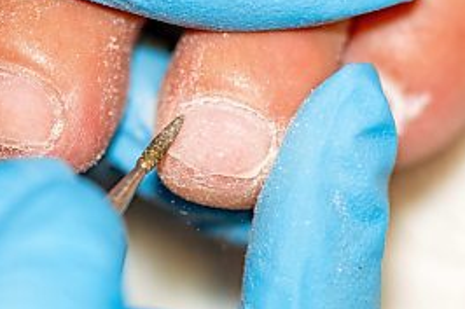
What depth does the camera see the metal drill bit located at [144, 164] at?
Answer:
20.0 centimetres
